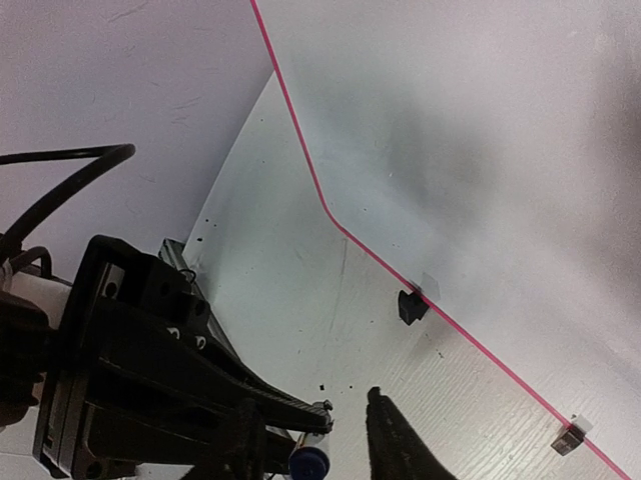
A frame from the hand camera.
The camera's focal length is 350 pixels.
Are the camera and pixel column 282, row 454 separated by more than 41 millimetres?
Yes
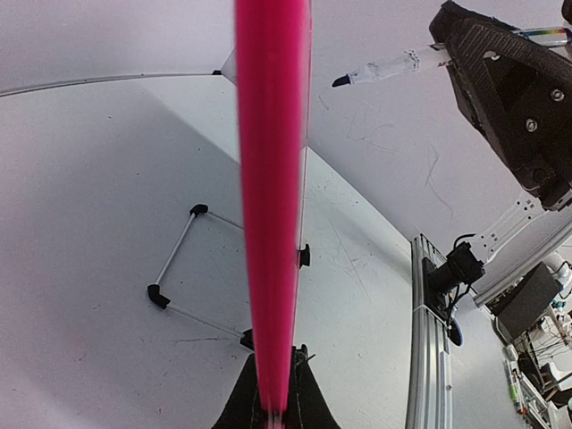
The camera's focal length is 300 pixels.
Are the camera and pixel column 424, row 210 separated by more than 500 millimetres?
Yes
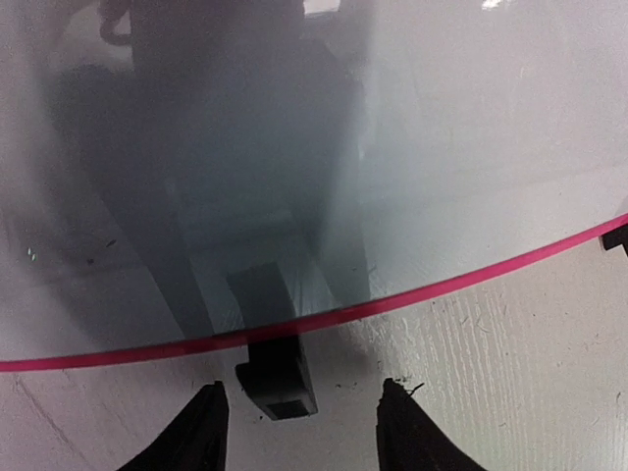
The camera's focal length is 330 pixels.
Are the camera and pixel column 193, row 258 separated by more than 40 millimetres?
Yes
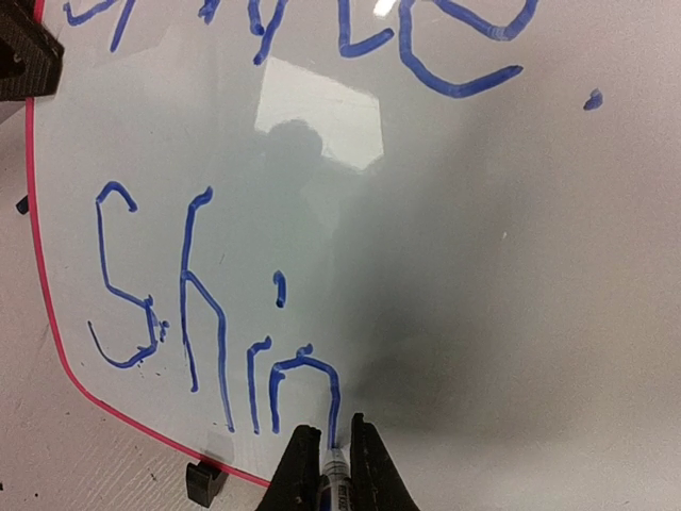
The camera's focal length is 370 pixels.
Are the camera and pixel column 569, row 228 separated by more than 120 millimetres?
No
